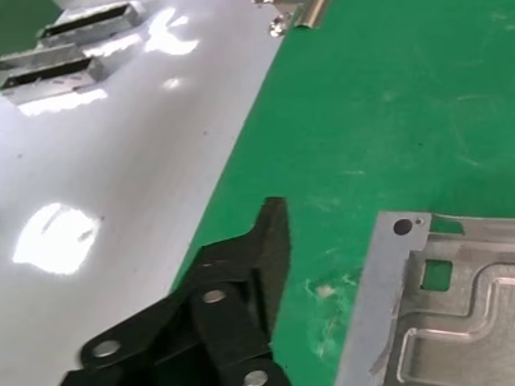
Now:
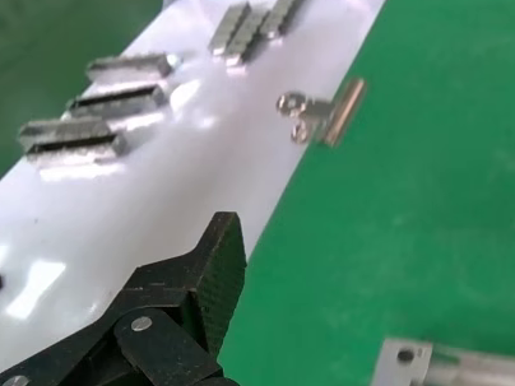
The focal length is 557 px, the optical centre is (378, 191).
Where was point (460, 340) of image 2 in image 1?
[462, 208]
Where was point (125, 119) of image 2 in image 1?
[100, 44]
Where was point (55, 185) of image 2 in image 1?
[35, 118]
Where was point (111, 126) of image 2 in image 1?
[86, 52]
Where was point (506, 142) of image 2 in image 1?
[502, 1]
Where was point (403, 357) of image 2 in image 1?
[400, 227]
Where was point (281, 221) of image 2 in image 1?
[261, 110]
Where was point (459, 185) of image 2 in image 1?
[452, 51]
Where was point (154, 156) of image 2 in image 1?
[134, 76]
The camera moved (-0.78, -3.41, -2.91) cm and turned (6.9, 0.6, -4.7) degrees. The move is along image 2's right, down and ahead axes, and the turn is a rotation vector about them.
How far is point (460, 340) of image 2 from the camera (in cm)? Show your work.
In image 1: (462, 208)
Lens distortion: small
Without the rotation = (462, 208) rotated by (-6.9, -0.6, 4.7) degrees = (453, 282)
Parallax in y = 282 - 340 = -58 px
Pixels from centre = 282 - 191 = 91 px
Depth = (focal length * move down - pixels from centre * move ahead) / parallax = (557 * (-3.41) - 91 * (-2.91)) / (-58) = (-1899.37 - (-264.81)) / (-58) = -1634.56 / (-58) = 28.2 cm
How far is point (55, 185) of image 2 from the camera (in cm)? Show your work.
In image 1: (35, 118)
Lens distortion: small
Without the rotation = (35, 118) rotated by (-6.9, -0.6, 4.7) degrees = (35, 157)
Parallax in y = 157 - 185 = -28 px
Pixels from centre = 157 - 191 = -34 px
Depth = (focal length * move down - pixels from centre * move ahead) / parallax = (557 * (-3.41) - (-34) * (-2.91)) / (-28) = (-1899.37 - 98.94) / (-28) = -1998.31 / (-28) = 71.4 cm
